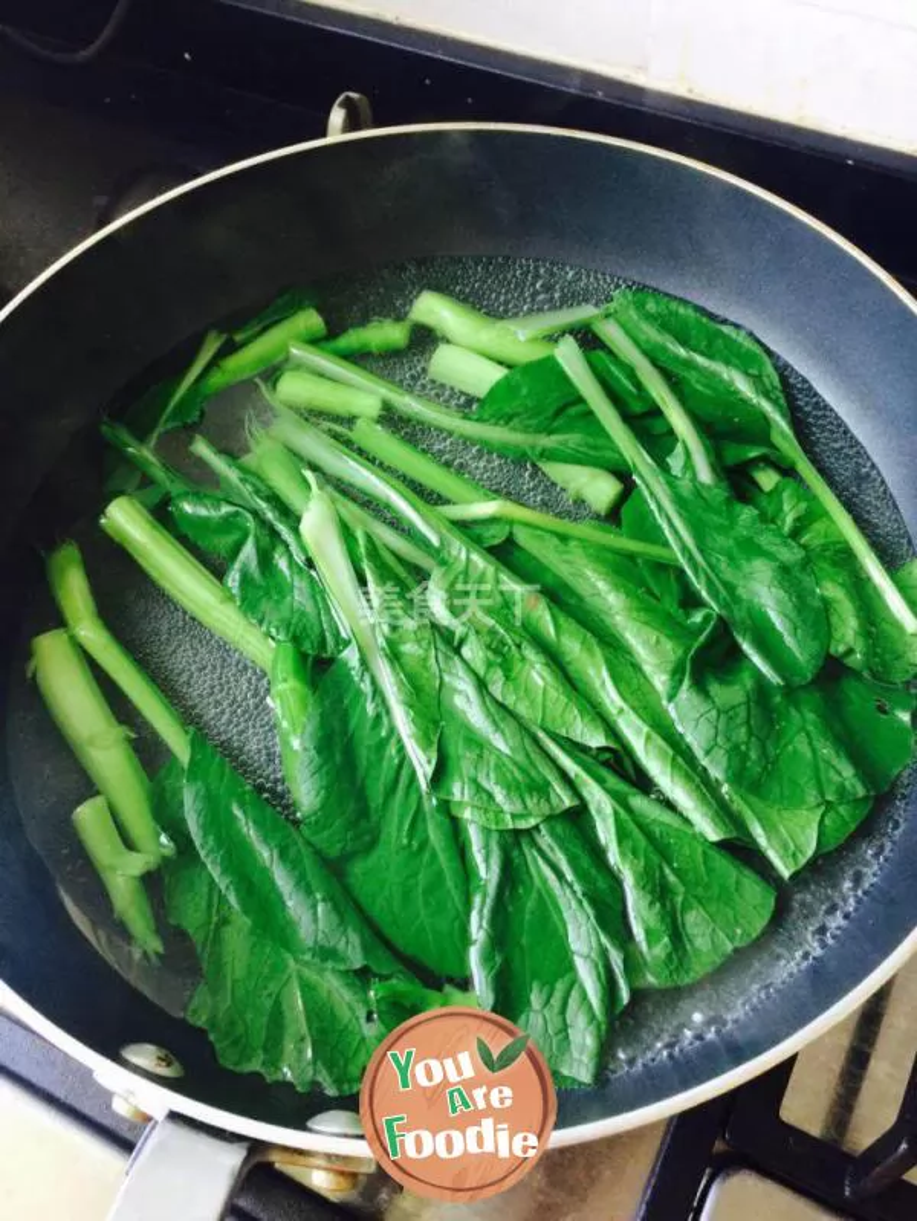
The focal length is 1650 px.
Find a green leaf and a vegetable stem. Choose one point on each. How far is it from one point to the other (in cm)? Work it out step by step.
Green leaf: at (745, 407), depth ≈ 50.4 cm
Vegetable stem: at (352, 605), depth ≈ 48.3 cm
Difference across the image ≈ 13.4 cm
Depth difference = 50.4 − 48.3 = 2.1 cm
Total distance = √(difference across the image² + depth difference²) = √(13.4² + 2.1²) = 13.6 cm
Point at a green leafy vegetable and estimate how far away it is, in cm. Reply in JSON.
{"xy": [726, 552], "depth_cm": 46.7}
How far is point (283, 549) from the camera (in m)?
0.50
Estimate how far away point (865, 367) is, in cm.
51.4
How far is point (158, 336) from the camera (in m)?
0.55
